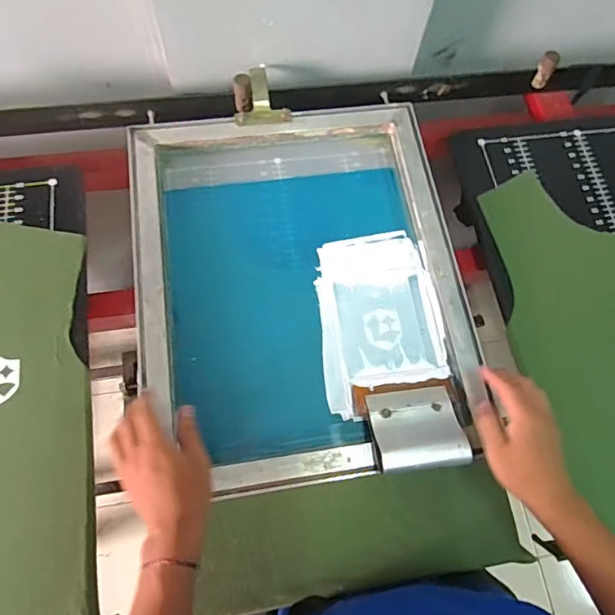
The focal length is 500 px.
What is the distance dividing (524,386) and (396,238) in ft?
0.890

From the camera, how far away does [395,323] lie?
2.191ft

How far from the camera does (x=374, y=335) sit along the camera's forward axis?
66.0 cm

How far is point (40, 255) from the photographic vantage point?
0.673m

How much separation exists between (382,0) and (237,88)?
0.807 feet

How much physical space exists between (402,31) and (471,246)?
0.335 m

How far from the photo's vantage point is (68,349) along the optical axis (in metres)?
0.628

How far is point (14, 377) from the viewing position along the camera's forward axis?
61.6 cm

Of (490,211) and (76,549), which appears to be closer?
(76,549)

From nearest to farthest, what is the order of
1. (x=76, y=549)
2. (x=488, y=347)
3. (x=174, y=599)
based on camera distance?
(x=174, y=599)
(x=76, y=549)
(x=488, y=347)

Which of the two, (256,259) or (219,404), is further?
(256,259)

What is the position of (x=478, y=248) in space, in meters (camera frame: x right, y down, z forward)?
(0.257, -0.089, 0.756)

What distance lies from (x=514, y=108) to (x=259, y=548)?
0.903 m

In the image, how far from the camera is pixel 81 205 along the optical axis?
2.356ft

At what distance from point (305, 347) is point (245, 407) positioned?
0.109 m

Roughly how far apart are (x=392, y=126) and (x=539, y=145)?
24.2 cm

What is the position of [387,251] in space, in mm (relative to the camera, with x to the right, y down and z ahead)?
(112, -78, 702)

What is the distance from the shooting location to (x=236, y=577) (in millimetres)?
542

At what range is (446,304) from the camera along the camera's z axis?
65.9 centimetres

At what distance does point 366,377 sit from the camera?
633 millimetres

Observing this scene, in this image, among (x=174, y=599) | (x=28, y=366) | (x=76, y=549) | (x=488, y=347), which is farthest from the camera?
(x=488, y=347)

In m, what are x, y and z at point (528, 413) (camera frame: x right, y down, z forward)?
(0.228, 0.109, 0.519)

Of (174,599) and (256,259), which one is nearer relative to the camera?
(174,599)
